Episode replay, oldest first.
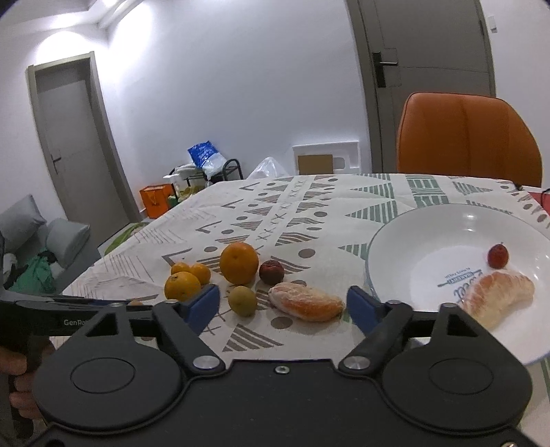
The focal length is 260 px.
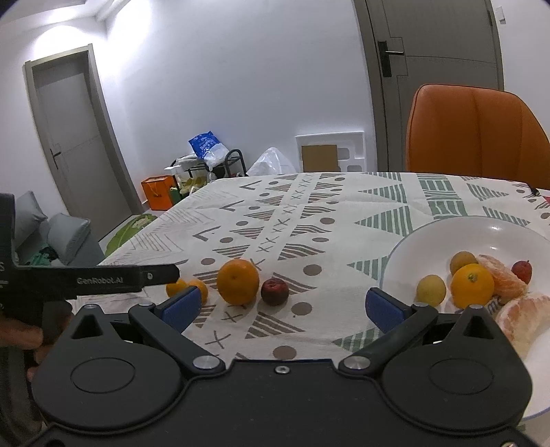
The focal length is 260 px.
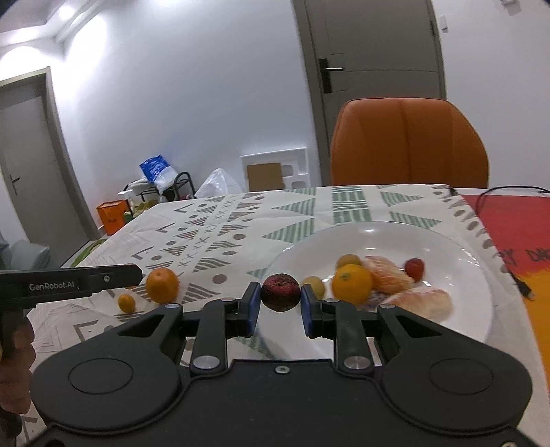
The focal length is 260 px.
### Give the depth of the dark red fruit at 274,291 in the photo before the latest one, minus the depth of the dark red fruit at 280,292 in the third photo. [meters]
0.101 m.

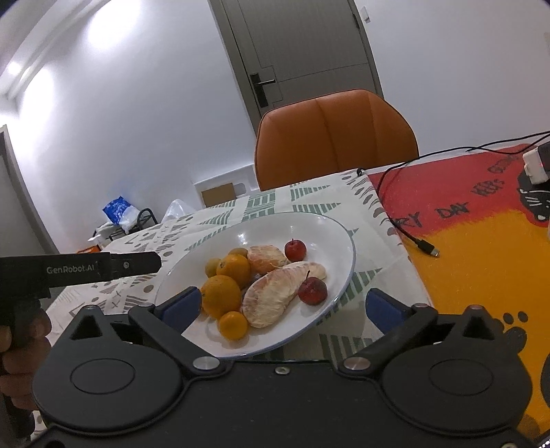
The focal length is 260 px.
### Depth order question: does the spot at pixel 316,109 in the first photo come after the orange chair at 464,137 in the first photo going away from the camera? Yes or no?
Yes.

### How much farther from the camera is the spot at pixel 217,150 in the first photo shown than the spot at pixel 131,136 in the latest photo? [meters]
0.369 m.

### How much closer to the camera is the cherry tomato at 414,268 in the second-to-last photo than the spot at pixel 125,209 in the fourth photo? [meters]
1.564 m.

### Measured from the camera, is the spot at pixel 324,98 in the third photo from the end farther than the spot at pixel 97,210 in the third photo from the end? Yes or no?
No.

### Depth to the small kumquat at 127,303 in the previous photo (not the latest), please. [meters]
~0.259 m.

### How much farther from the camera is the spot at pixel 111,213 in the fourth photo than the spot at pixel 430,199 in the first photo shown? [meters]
1.348 m.

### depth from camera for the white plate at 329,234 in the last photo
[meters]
~0.259 m.

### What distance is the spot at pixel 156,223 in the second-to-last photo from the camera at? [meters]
~0.487 m.

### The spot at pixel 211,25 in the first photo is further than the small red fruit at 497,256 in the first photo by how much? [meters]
~1.249 m.

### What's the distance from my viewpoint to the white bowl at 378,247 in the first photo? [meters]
~0.216 m.

